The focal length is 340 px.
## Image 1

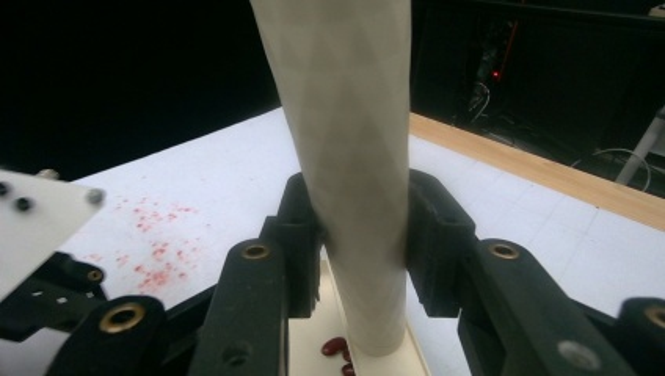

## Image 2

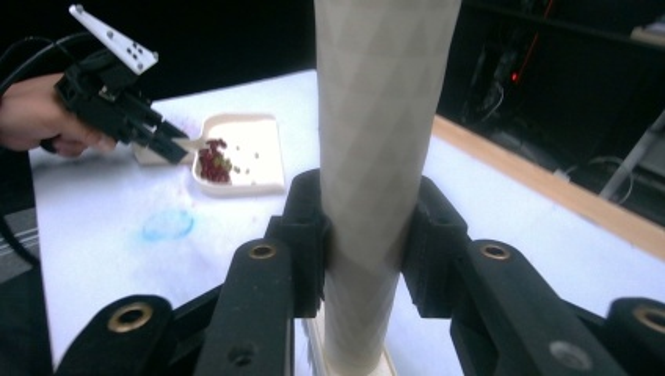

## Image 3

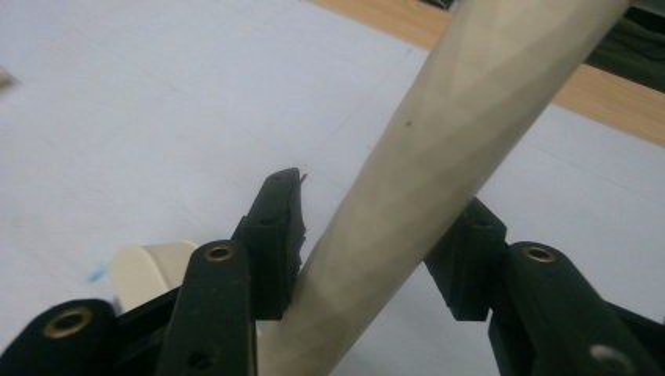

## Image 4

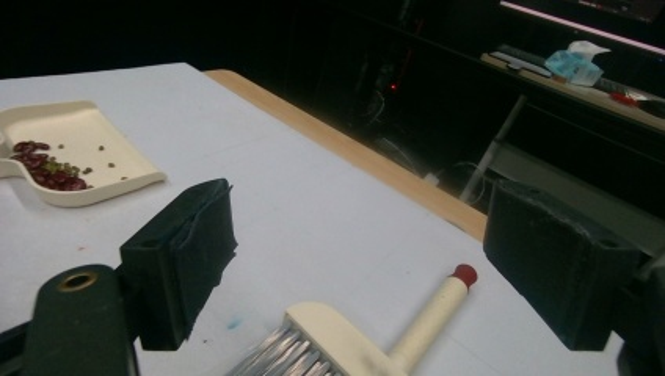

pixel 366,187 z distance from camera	43.7 centimetres
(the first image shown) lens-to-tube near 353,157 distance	6.7 centimetres
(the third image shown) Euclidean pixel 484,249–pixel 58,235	21.6 centimetres
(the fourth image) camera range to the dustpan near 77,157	35.2 centimetres
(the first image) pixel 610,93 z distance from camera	132.3 centimetres
